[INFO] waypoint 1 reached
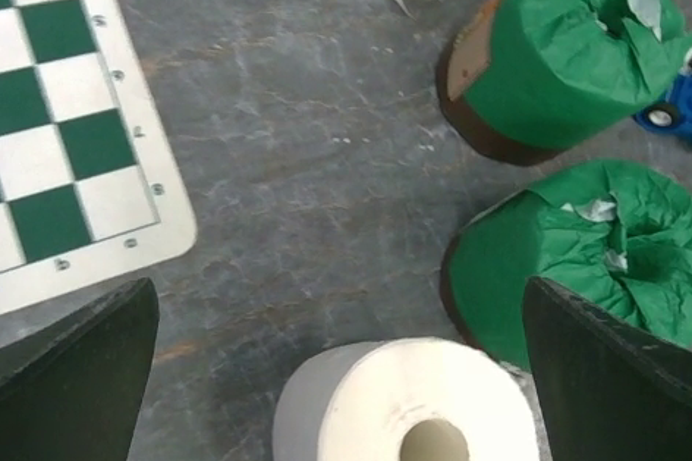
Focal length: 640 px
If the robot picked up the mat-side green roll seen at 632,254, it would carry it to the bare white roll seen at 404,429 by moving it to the left in the frame.
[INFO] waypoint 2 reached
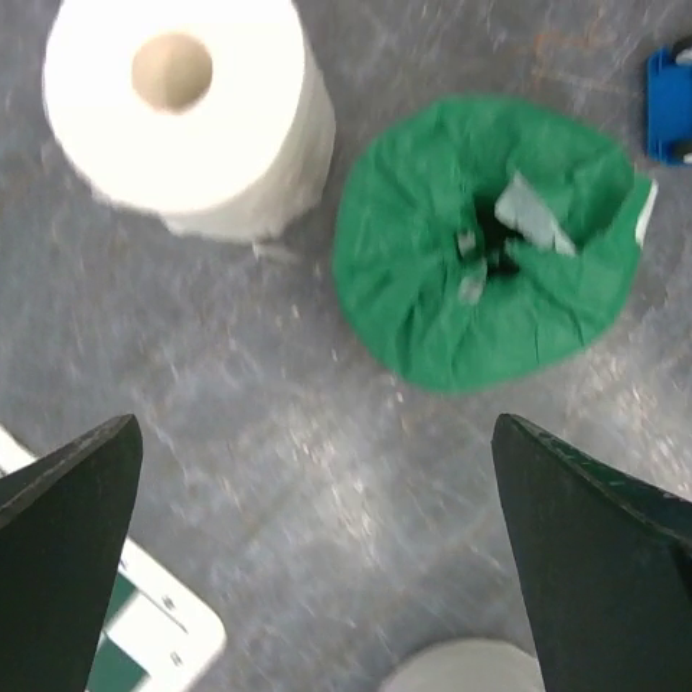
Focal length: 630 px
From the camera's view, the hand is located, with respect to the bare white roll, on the right.
